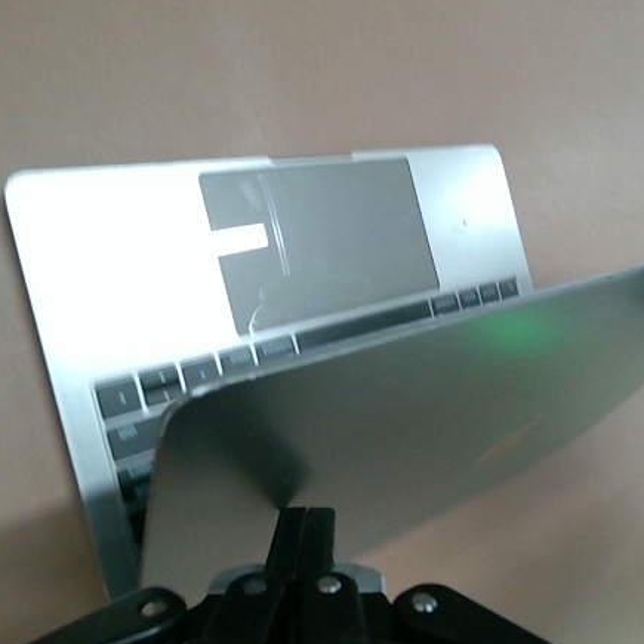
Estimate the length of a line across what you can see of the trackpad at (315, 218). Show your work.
True size ≈ 8.2 cm
Endpoints: (303, 164), (337, 311)
Apparent size = √((337 - 303)² + (311 - 164)²) = 151 px
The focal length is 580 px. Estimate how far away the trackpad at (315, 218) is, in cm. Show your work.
Depth = focal length · true size / apparent size = 580 · 8.2 / 151 = 31.5 cm
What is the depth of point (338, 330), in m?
0.310
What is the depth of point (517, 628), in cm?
10.2
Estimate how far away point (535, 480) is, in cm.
38.4
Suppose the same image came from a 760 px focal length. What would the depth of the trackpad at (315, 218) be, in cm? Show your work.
Depth = focal length · true size / apparent size = 760 · 8.2 / 151 = 41.3 cm
